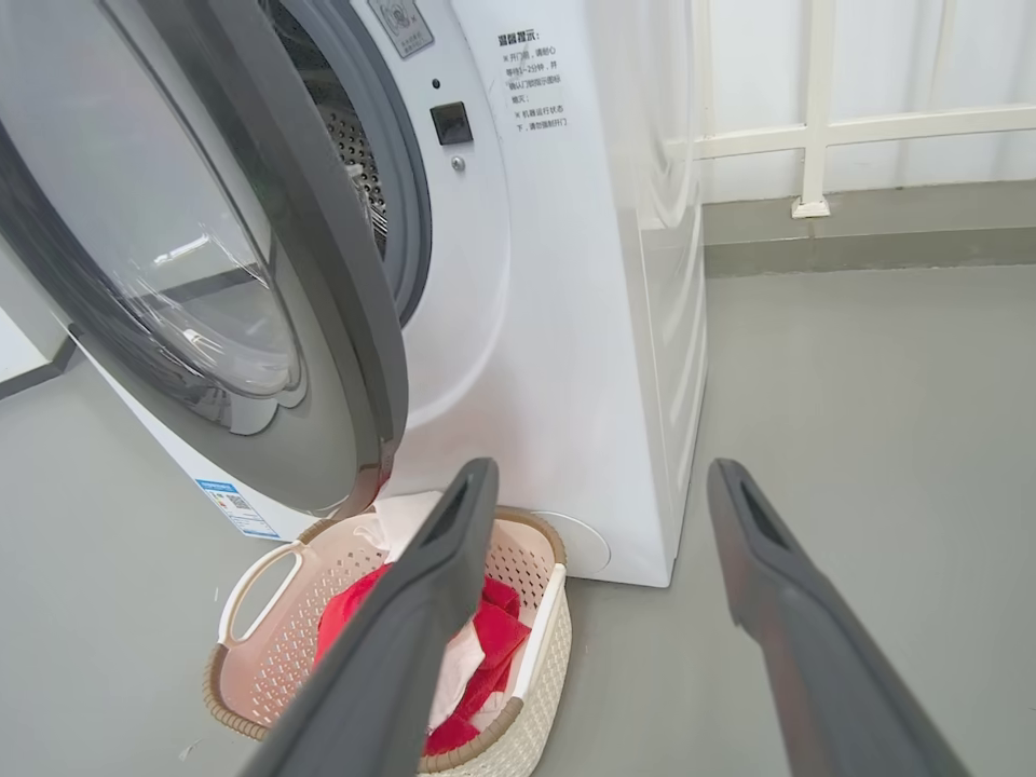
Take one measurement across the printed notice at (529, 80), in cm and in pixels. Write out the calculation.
Physical span ≈ 3.1 cm
Endpoints: (506, 85), (560, 75)
Apparent span = √((560 − 506)² + (85 − 75)²) = 55 px
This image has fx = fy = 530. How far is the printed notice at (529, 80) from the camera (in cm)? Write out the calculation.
Depth = focal length × physical span / apparent span = 530 × 3.1 / 55 = 29.9 cm
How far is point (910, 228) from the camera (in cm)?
99.7
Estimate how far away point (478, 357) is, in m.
0.423
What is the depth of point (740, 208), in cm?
119.2
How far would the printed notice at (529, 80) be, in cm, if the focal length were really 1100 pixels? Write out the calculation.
Depth = focal length × physical span / apparent span = 1100 × 3.1 / 55 = 62.0 cm
